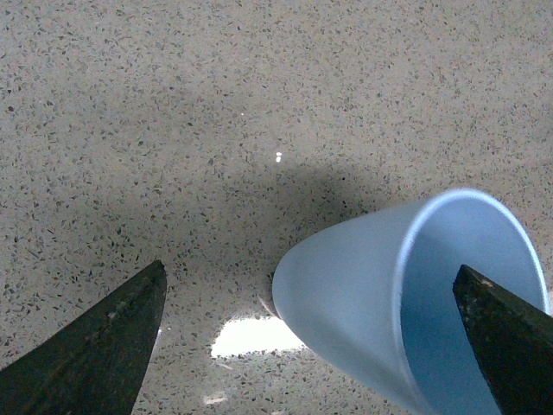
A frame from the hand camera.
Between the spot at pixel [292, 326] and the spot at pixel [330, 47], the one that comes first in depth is the spot at pixel [292, 326].
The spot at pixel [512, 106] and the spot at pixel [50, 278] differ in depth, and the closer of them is the spot at pixel [50, 278].
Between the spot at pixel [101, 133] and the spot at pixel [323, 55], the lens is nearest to the spot at pixel [101, 133].
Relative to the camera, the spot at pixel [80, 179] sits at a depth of 18.0 cm.
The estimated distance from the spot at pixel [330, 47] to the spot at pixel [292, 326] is 18.0 cm.
